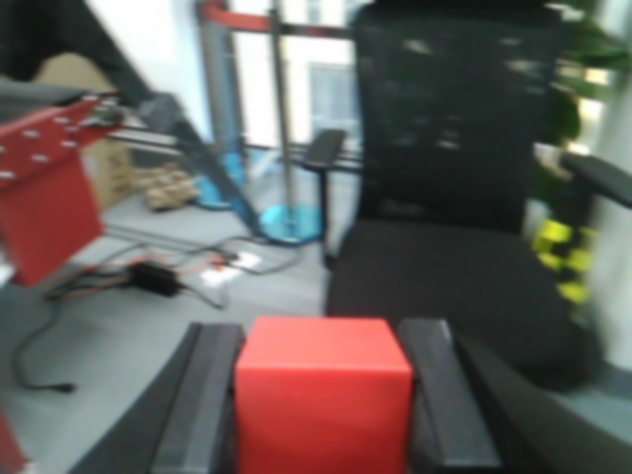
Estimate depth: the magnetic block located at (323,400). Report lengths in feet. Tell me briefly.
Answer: 0.3 feet, roughly.
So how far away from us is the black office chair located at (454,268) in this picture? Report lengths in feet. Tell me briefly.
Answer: 3.6 feet, roughly.
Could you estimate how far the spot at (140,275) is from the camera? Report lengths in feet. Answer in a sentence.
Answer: Its depth is about 5.7 feet.
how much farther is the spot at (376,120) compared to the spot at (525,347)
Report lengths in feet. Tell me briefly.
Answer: 1.1 feet.
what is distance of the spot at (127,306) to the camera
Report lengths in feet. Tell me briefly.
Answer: 5.6 feet, roughly.
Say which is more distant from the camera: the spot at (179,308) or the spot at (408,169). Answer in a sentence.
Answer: I'd go with the spot at (179,308).
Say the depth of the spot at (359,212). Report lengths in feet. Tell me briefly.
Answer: Looks like 4.4 feet.
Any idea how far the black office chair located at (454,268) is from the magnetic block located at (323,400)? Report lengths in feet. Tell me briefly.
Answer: Best guess: 3.5 feet.
